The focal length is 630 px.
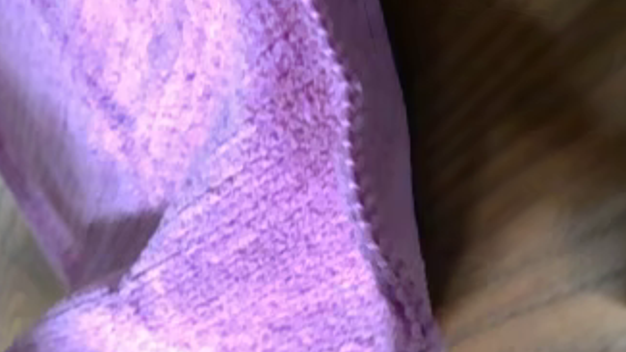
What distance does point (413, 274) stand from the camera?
123 mm

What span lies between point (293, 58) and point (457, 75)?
0.128 feet

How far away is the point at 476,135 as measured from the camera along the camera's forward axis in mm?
110

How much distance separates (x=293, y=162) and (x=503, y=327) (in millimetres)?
59

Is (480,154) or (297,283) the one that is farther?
(297,283)

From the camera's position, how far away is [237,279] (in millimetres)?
174

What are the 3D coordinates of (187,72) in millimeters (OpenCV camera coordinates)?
(-32, -27, 178)

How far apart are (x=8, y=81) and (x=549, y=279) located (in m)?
0.257

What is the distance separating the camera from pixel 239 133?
0.155 meters

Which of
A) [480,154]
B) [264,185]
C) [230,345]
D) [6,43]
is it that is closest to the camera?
[480,154]

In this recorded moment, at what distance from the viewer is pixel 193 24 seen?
166 millimetres

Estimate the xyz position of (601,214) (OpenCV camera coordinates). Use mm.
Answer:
(47, 6, 95)

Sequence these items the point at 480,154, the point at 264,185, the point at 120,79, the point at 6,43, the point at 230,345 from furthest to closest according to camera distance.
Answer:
the point at 6,43 → the point at 120,79 → the point at 230,345 → the point at 264,185 → the point at 480,154

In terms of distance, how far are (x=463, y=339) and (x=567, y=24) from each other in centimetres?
7.1

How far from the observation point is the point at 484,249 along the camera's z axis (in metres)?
0.118

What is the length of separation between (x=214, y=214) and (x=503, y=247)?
83mm

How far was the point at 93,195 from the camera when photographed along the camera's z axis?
0.266m

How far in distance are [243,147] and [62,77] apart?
0.386ft

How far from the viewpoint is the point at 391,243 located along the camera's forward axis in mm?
120

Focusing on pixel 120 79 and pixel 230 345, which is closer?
pixel 230 345

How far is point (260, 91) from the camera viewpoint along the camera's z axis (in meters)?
0.145

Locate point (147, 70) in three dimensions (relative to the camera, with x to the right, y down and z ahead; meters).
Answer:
(-0.047, -0.030, 0.195)
